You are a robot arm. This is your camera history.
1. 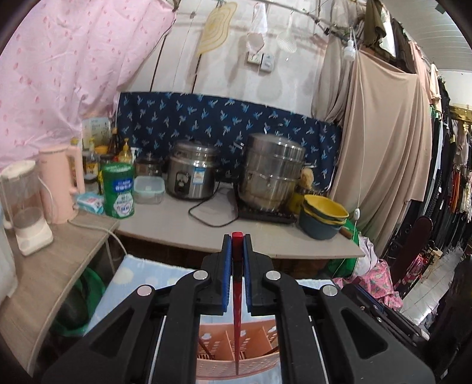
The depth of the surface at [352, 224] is 1.15 m.
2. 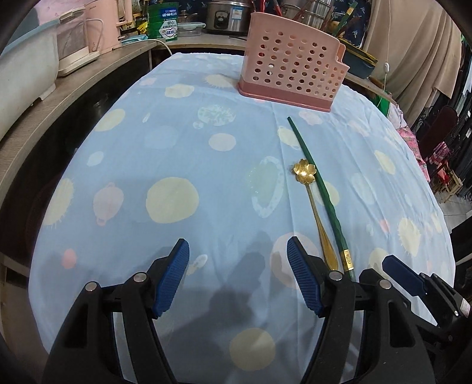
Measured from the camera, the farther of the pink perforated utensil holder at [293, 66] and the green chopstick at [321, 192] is the pink perforated utensil holder.
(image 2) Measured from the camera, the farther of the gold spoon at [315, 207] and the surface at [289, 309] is the gold spoon at [315, 207].
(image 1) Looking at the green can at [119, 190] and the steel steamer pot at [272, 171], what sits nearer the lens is the green can.
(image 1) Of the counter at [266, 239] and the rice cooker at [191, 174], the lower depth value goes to the counter.
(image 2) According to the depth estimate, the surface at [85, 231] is 0.12 m from the camera.
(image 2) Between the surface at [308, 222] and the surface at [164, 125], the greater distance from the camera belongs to the surface at [164, 125].
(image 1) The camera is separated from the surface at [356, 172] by 0.97 m.
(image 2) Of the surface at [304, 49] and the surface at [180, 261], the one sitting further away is the surface at [304, 49].
